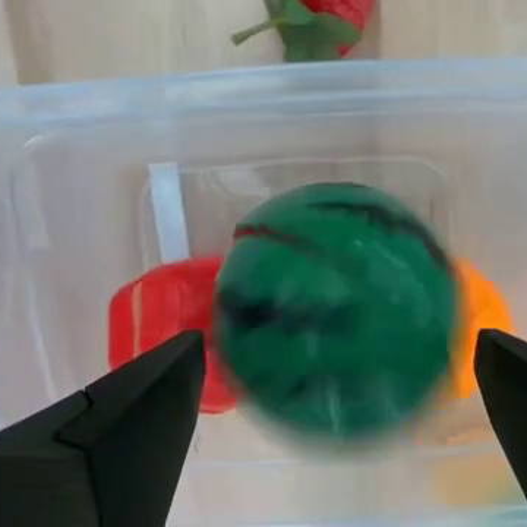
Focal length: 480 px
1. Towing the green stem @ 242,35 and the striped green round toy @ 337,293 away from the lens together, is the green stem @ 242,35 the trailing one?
No.
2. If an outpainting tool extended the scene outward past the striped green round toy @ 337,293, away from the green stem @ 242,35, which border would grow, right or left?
Right.
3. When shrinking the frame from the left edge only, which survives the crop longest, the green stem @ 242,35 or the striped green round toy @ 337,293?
The striped green round toy.
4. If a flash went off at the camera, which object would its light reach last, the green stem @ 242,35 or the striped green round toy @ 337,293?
The green stem.
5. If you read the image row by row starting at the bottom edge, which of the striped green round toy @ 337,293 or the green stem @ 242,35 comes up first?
The striped green round toy.
